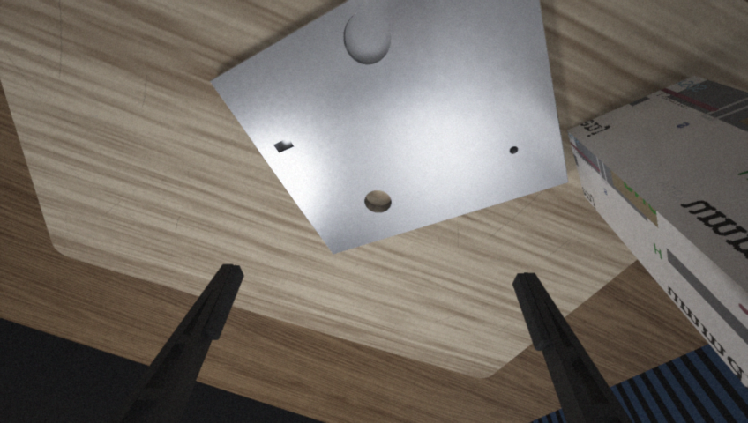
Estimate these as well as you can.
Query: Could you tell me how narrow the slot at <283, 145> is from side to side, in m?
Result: 0.006 metres
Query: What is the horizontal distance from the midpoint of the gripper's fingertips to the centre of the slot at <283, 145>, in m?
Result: 0.061 metres
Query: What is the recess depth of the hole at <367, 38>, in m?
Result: 0.005 metres
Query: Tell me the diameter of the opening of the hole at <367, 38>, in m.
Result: 0.022 metres
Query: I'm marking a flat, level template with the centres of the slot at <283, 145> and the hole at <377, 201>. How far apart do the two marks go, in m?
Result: 0.065 metres
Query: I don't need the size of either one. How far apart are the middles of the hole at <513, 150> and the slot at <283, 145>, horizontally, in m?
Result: 0.128 metres
